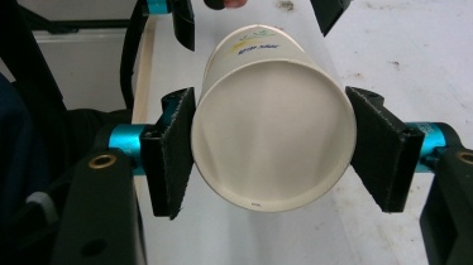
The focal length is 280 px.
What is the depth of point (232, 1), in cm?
26.8
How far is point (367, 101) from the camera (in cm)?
9.0
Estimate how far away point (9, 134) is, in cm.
25.1
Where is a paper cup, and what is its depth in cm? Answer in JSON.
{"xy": [275, 123], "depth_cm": 8.5}
